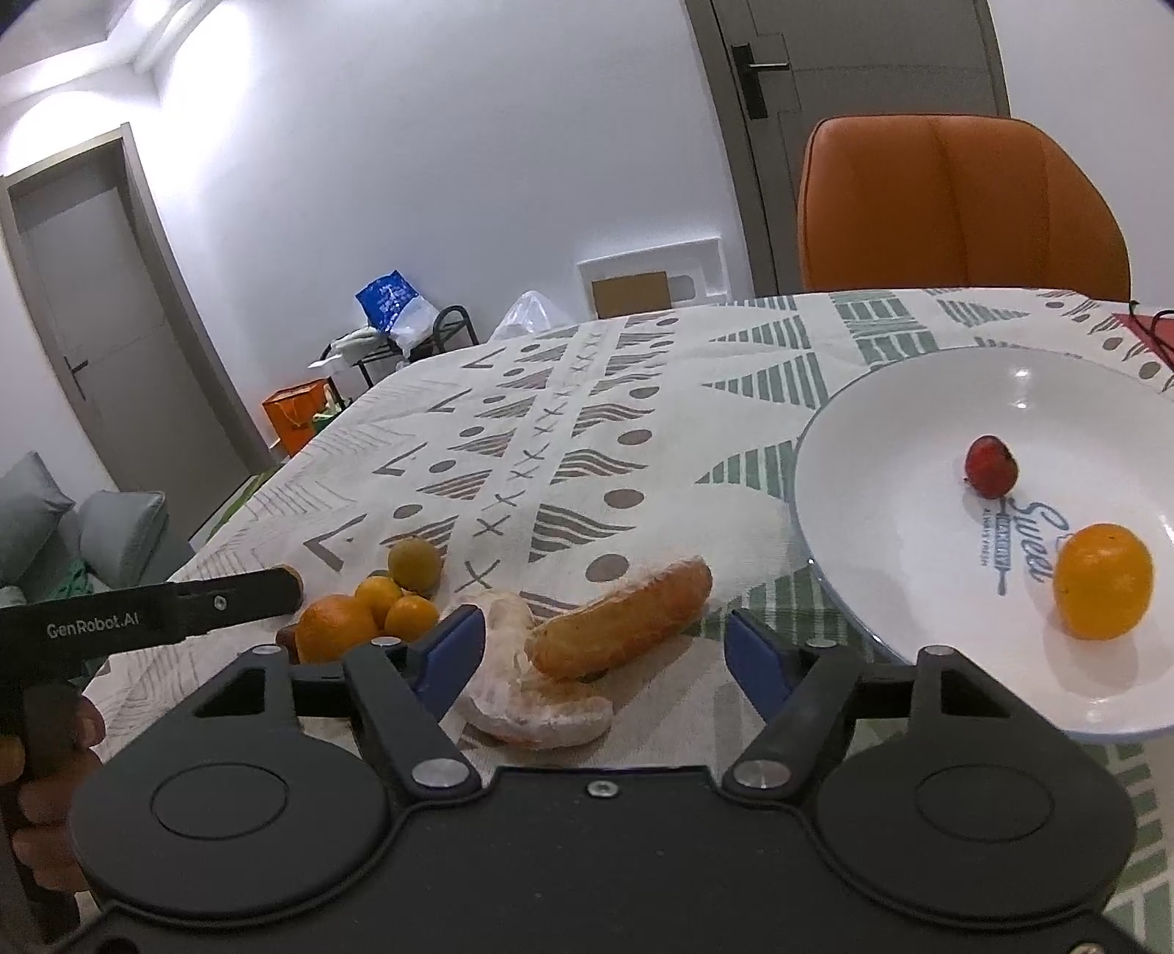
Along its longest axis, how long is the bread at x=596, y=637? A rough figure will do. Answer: About 7cm
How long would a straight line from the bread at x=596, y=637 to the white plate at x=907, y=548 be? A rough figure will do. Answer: About 12cm
